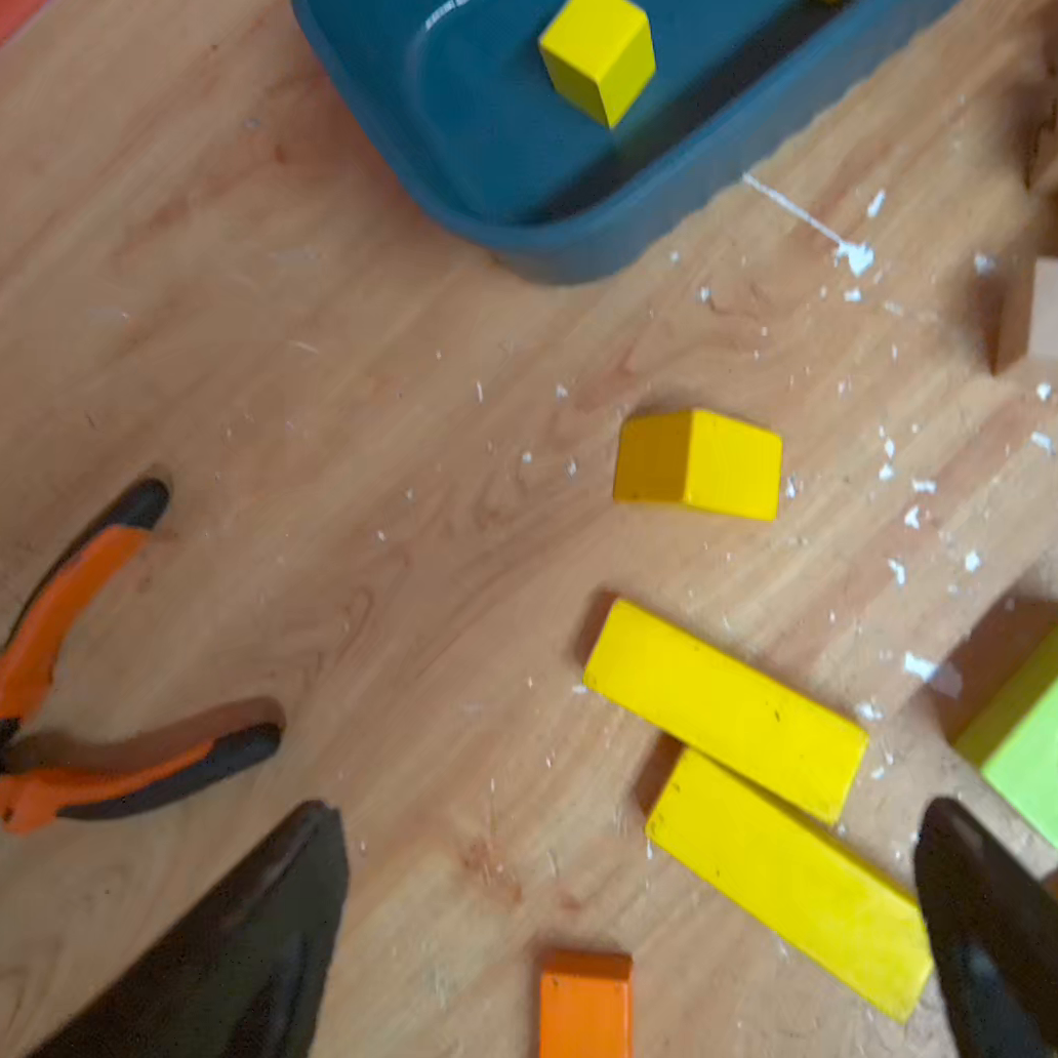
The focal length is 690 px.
If the aim is to nudge the orange bar at (588,982) so it ends up nearer the thicker yellow bar at (780,738), should the gripper contact the orange bar at (588,982) on its left or right side from the camera's perspective?
left
In pixel coordinates where y counts downward from the top row, which of the thicker yellow bar at (780,738) or the orange bar at (588,982) has the smaller y value?
the thicker yellow bar
